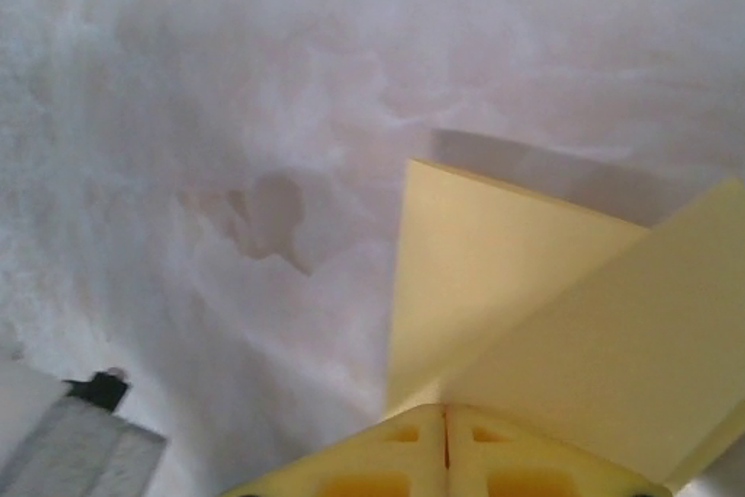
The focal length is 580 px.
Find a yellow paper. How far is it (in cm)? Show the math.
Location: (642, 357)
Endpoints: (585, 278), (713, 425)
Span in the image = sqrt((713 - 585)^2 + (425 - 278)^2) = 195 px
Actual span: about 2.4 cm
Distance = focal length * actual span / span in the image = 580 * 2.4 / 195 = 7.1 cm
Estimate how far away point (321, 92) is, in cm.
14.5
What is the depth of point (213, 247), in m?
0.191
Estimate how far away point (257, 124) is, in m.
0.166
